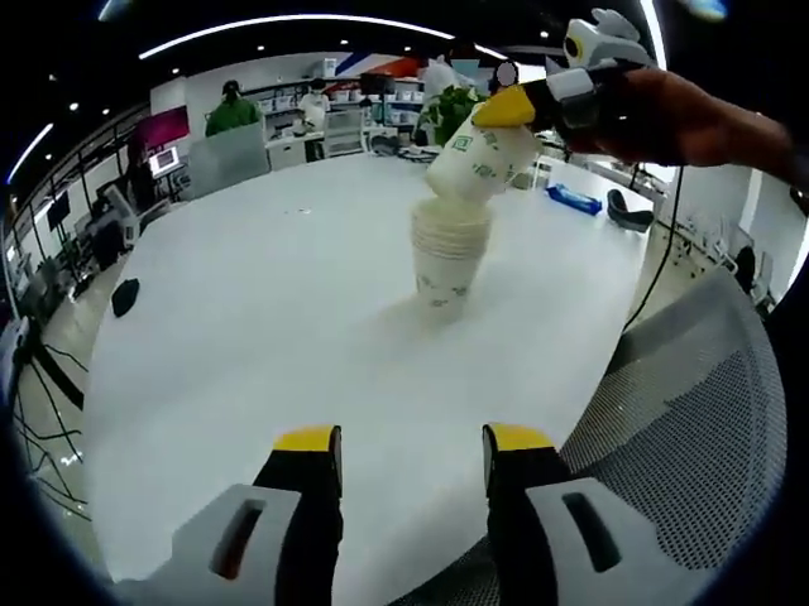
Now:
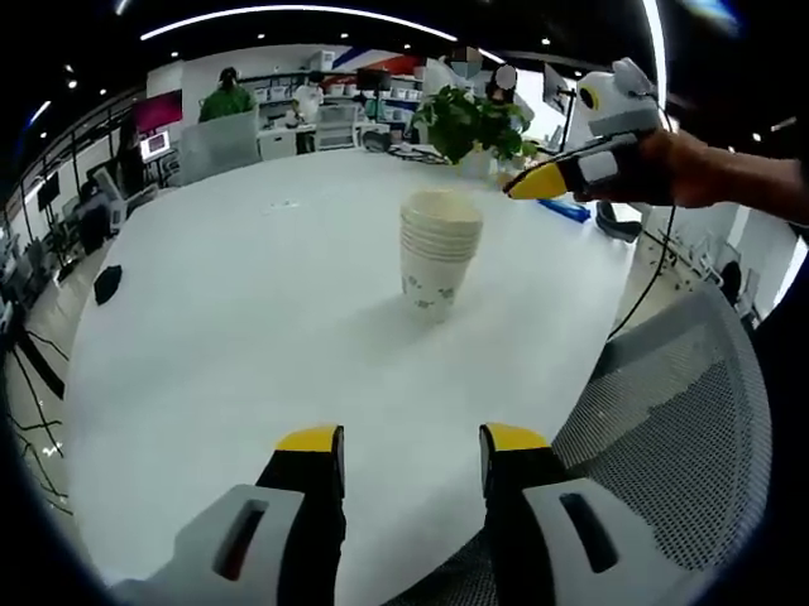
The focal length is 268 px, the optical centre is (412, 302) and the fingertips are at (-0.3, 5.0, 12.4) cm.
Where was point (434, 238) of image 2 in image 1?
[445, 237]
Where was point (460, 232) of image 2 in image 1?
[471, 230]
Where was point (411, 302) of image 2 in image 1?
[425, 302]
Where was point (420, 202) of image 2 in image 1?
[430, 203]
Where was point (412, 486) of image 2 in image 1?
[419, 488]
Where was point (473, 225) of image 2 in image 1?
[483, 222]
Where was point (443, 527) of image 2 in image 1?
[449, 527]
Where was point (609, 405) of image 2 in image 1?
[627, 399]
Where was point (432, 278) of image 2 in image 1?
[445, 277]
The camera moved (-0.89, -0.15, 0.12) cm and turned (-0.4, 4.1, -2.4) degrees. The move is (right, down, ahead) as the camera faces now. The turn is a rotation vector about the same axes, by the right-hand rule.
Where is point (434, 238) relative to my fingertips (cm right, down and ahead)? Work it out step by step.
Match in image 1: (445, 237)
Lens distortion: small
Corrected for the turn = (445, 237) rotated by (0.4, -4.1, 2.4) degrees = (428, 236)
Shift in x = 428 - 434 = -6 px, too small to triangulate
Estimated depth: about 20.9 cm
Right of the camera = (x - centre x) * depth / focal length = (434 - 412) * 20.9 / 268 = 1.7 cm
Down from the camera = (y - centre y) * depth / focal length = (238 - 302) * 20.9 / 268 = -5.0 cm
From the fingertips = (right, down, depth) - fingertips = (1.7, -5.0, 20.9) - (-0.3, 5.0, 12.4) = (2.0, -10.0, 8.5) cm
Is that point where the fingertips would close? no
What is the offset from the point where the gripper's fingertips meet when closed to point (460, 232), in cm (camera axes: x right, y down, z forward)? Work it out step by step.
Match in image 1: (471, 230)
Lens distortion: small
Corrected for the turn = (471, 230) rotated by (0.4, -4.1, 2.4) degrees = (454, 231)
Shift in x = 454 - 460 = -6 px, too small to triangulate
Estimated depth: about 20.6 cm
Right of the camera: about 3.9 cm
Down from the camera: about -5.6 cm
From the fingertips = (right, down, depth) - fingertips = (3.9, -5.6, 20.6) - (-0.3, 5.0, 12.4) = (4.2, -10.6, 8.2) cm
Is that point where the fingertips would close? no
